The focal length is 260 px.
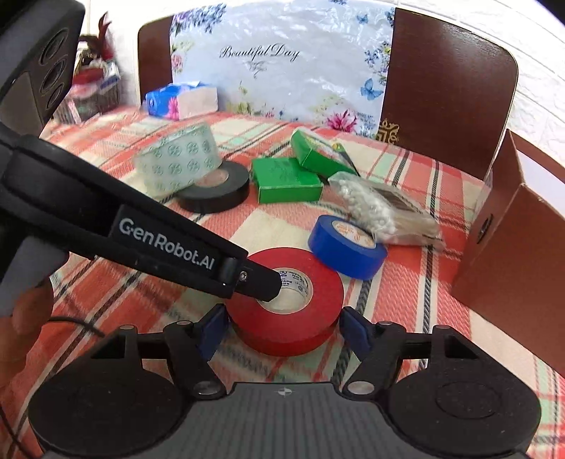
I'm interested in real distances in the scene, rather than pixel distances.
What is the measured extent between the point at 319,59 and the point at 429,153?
0.800 ft

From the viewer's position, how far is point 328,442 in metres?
0.040

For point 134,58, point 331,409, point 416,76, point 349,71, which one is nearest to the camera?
point 331,409

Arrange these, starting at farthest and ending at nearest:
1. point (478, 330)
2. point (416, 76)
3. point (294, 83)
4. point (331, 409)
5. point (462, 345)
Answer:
1. point (294, 83)
2. point (416, 76)
3. point (478, 330)
4. point (462, 345)
5. point (331, 409)

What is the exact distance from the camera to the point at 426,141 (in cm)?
36.3

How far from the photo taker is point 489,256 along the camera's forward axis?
0.139m

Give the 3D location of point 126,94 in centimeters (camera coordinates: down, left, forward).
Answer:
(-48.0, 50.4, 59.6)

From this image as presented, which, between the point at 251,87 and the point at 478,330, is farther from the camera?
the point at 251,87

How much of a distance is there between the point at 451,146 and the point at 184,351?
450 millimetres

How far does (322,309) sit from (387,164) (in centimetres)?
28.4

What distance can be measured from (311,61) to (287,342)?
0.444 m

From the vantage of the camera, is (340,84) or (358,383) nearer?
(358,383)

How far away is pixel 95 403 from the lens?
0.132 ft

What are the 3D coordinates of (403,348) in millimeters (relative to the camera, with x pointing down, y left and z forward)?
(36, -41, 82)

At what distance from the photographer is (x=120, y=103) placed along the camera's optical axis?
1.982ft

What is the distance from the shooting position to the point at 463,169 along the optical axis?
13.93 inches

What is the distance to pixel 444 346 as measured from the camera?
0.230ft

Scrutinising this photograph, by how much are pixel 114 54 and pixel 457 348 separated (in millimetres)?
971

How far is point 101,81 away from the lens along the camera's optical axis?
1.637 feet

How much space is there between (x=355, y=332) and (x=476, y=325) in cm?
12.8

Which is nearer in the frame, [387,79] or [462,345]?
[462,345]

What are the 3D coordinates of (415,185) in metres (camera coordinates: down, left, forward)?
(-0.080, -0.163, 0.302)

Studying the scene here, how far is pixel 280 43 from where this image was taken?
14.23 inches
